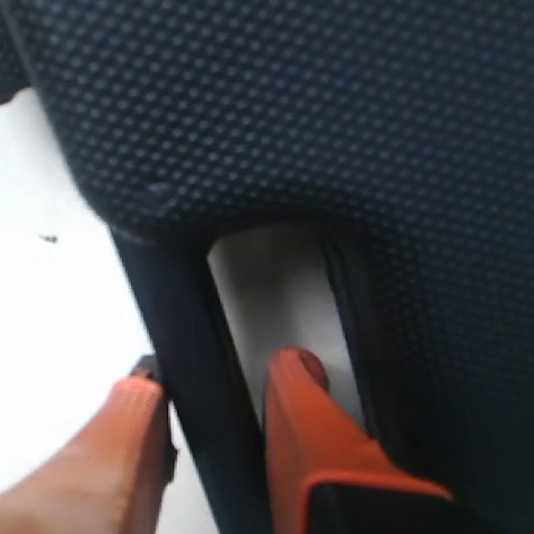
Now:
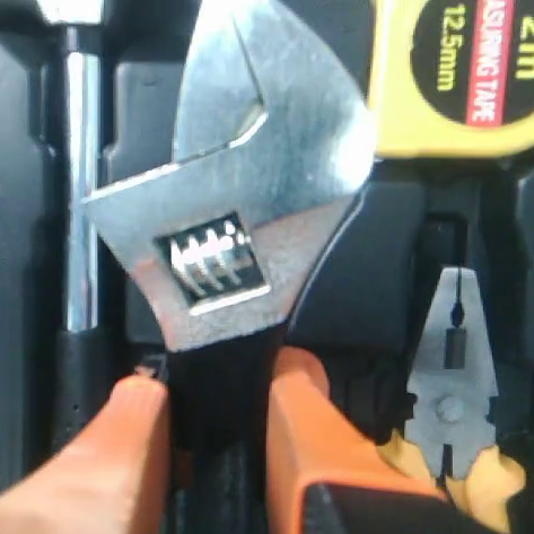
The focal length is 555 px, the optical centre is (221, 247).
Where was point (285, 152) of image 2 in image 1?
out of view
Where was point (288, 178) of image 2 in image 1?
out of view
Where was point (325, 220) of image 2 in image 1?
out of view
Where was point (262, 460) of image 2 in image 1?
moved
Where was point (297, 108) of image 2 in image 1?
out of view
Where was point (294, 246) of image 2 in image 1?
out of view
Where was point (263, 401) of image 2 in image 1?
moved
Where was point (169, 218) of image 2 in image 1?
out of view
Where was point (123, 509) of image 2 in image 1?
on the gripper
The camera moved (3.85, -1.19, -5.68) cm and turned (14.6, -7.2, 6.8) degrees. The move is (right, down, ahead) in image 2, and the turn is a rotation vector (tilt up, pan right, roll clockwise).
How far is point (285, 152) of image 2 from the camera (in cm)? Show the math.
Same point in image 1: out of view, so can't triangulate
Depth ~ 8.9 cm
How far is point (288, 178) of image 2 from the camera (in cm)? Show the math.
Same point in image 1: out of view, so can't triangulate
Depth ~ 9.0 cm
